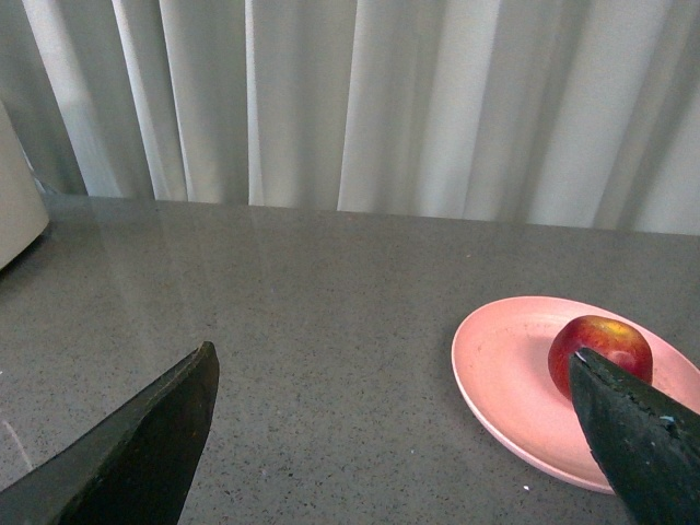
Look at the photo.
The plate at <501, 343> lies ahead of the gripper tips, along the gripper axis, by 27.9 centimetres.
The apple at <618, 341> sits 35.6 centimetres from the camera.
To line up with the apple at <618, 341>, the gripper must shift right.
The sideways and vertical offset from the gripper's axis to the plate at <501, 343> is 15.1 centimetres right and 22.8 centimetres down.
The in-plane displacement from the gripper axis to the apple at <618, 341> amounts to 21.3 centimetres right and 16.1 centimetres down.
